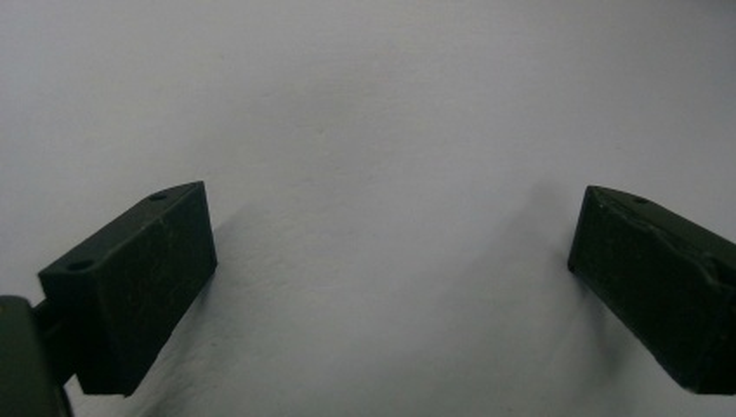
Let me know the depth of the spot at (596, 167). ~11.3 cm
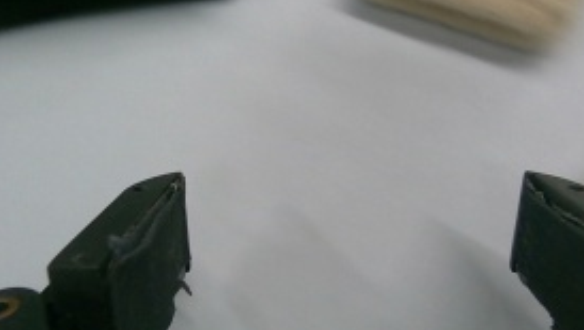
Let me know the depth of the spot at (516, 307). ~10.7 cm
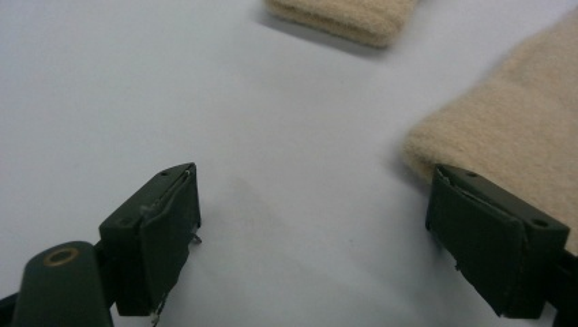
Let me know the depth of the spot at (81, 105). ~12.9 cm
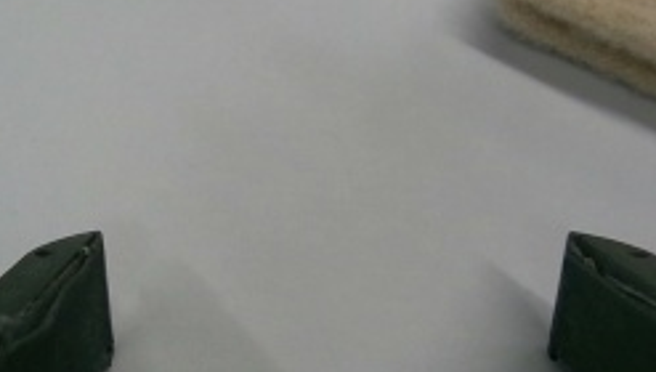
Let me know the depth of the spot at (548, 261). ~11.3 cm
